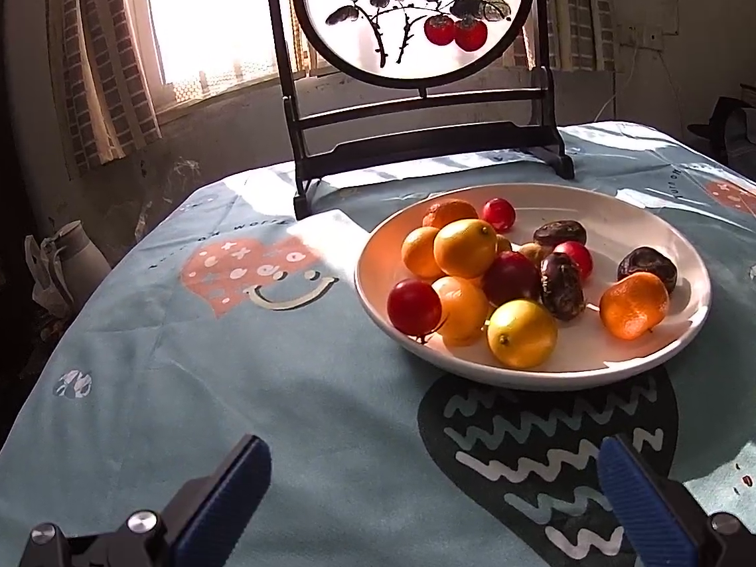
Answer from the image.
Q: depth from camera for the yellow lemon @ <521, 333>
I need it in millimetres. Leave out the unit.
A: 207
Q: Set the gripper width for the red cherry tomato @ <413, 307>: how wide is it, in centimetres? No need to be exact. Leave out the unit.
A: 3
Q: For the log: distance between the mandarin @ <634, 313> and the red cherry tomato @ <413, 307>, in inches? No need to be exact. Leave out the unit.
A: 5
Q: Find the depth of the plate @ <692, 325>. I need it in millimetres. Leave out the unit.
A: 201
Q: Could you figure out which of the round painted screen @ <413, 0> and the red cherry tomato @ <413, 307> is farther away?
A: round painted screen
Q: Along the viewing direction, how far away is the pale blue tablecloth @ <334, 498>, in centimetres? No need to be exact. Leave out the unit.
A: 18
